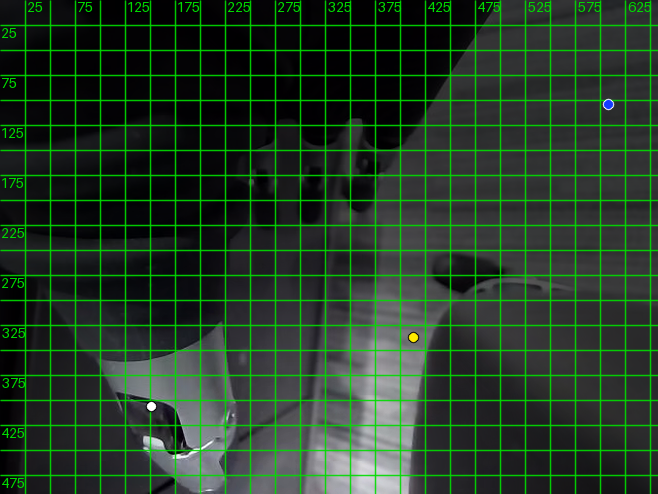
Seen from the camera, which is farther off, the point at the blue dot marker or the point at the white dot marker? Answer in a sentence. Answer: Measured from the camera, the farther of the point at the blue dot marker and the point at the white dot marker is the point at the blue dot marker.
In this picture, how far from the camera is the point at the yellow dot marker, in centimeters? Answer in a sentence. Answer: The distance between the camera and the point at the yellow dot marker comes out to 60.7 cm.
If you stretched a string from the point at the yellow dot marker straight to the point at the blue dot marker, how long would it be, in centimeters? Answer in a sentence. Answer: distance from the point at the yellow dot marker to the point at the blue dot marker is roughly 50.1 cm
